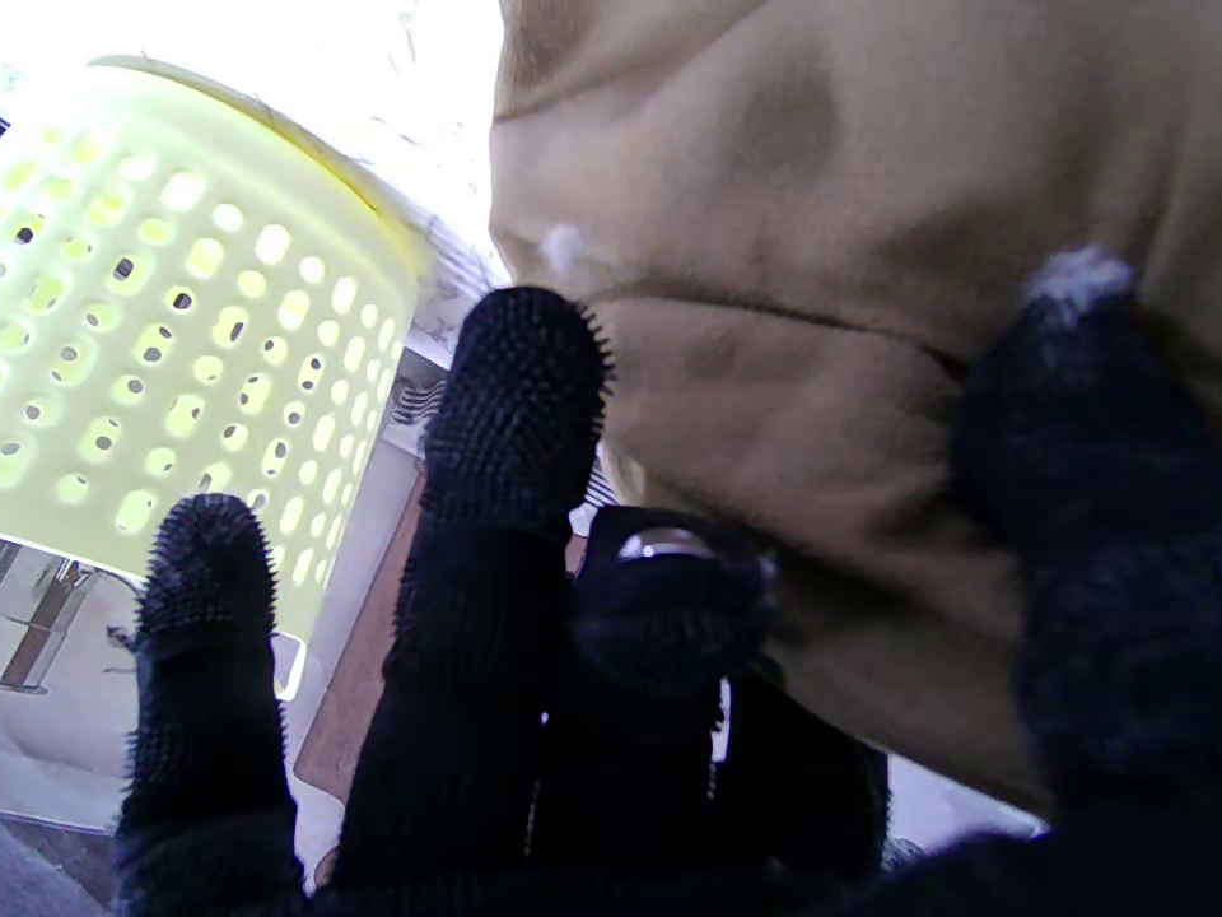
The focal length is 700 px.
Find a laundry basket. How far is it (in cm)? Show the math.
Position in the image: (110, 348)
Endpoints: (37, 546), (179, 81)
Size in pixels = √((179 − 37)² + (546 − 81)²) = 486 px
Physical size ≈ 17.0 cm
Depth = focal length × physical size ÷ size in pixels = 700 × 17.0 ÷ 486 = 24.5 cm
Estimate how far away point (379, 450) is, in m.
0.509
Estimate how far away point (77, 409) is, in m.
0.220
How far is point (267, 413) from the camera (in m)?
0.256
